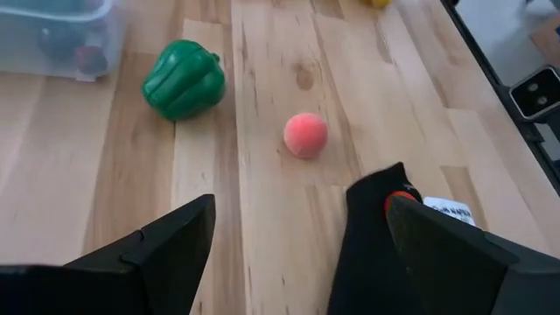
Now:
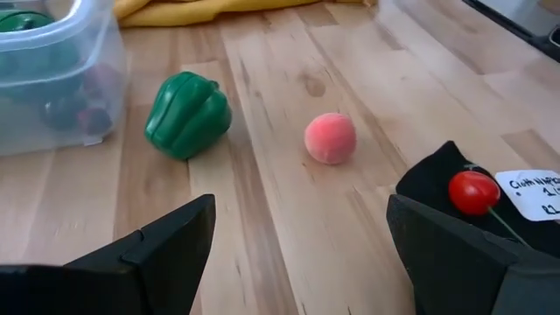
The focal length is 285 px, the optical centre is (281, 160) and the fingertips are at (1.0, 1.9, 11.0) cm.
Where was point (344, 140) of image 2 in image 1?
[316, 141]
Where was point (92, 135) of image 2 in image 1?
[86, 73]
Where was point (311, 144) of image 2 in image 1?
[289, 137]
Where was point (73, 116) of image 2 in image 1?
[70, 50]
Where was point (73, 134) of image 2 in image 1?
[67, 67]
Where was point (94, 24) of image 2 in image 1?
out of view
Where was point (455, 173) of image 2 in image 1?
[395, 190]
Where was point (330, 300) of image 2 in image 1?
[271, 271]
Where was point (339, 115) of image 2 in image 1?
[318, 118]
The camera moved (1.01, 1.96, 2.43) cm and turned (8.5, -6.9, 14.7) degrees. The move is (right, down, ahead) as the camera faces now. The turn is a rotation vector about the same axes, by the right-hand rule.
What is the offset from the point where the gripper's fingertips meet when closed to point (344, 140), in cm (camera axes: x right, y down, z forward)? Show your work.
Same point in image 1: (316, 141)
Lens distortion: small
Without the rotation = (316, 141) rotated by (-8.5, 6.9, -14.7) degrees = (350, 170)
Parallax in y = 170 - 140 = 30 px
Pixels from centre = 170 - 160 = 10 px
Depth = (focal length * move down - pixels from centre * move ahead) / parallax = (285 * 1.96 - 10 * 2.43) / 30 = (558.6 - 24.3) / 30 = 534.3 / 30 = 17.8 cm
Right of the camera = (x - centre x) * depth / focal length = (344 - 281) * 17.8 / 285 = 3.9 cm
Down from the camera = (y - centre y) * depth / focal length = (140 - 160) * 17.8 / 285 = -1.2 cm
From the fingertips = (right, down, depth) - fingertips = (3.9, -1.2, 17.8) - (1.0, 1.9, 11.0) = (2.9, -3.1, 6.8) cm
Between the fingers? no
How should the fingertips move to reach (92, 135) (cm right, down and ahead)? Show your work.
Same point in image 1: (86, 73)
Lens distortion: small
Without the rotation = (86, 73) rotated by (-8.5, 6.9, -14.7) degrees = (127, 164)
Parallax in x = 127 - 92 = 35 px
Pixels from centre = 127 - 281 = -154 px
Depth = (focal length * move right - pixels from centre * move ahead) / parallax = (285 * 1.01 - (-154) * 2.43) / 35 = (287.85 - (-374.22)) / 35 = 662.07 / 35 = 18.9 cm
Right of the camera: about -12.8 cm
Down from the camera: about -1.7 cm
From the fingertips = (right, down, depth) - fingertips = (-12.8, -1.7, 18.9) - (1.0, 1.9, 11.0) = (-13.8, -3.6, 7.9) cm
Between the fingers? no
